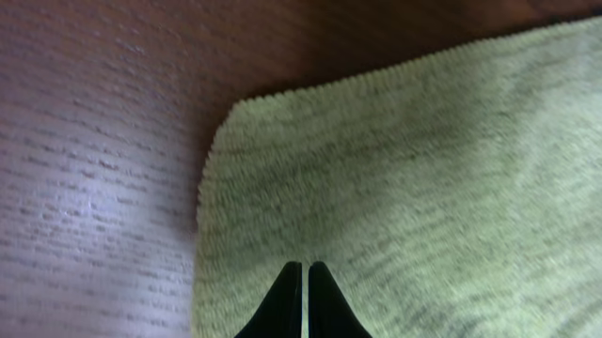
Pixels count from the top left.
- How far does the camera sit from the spot at (532, 188)? Tell me briefly.
- Approximately 0.135 m.
- The spot at (29, 297) is how far from the camera? Tell me briefly.
- 0.097 m from the camera.
- depth check: the spot at (148, 102) beyond the spot at (561, 232)? Return a boolean.
- false
- From the camera's point of view, how much farther is the spot at (565, 240) than the spot at (20, 253)? Answer in a sentence.
- My estimate is 0.055 m.
- Could you tell me how far apart the spot at (565, 240) and the spot at (29, 297) really are? Tell me briefly.
- 0.222 m or so.
- How far away from the viewer does the spot at (374, 50) sit? Tell me briefly.
- Approximately 0.103 m.
